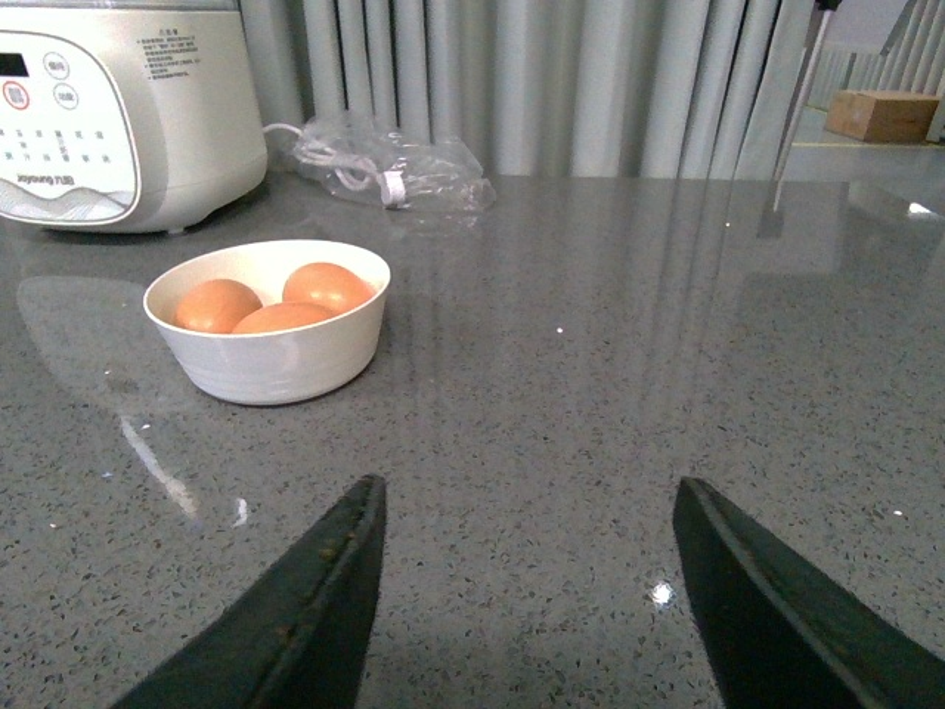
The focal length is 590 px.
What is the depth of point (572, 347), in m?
0.339
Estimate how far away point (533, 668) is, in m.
0.174
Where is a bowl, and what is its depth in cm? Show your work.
Pixel: (290, 365)
Endpoints: (154, 322), (380, 322)
Apparent span = 380 − 154 = 226 px
Physical span ≈ 10.1 cm
Depth = focal length × physical span / apparent span = 590 × 10.1 / 226 = 26.4 cm
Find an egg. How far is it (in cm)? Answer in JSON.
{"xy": [214, 303], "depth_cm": 28.8}
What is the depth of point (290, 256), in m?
0.344
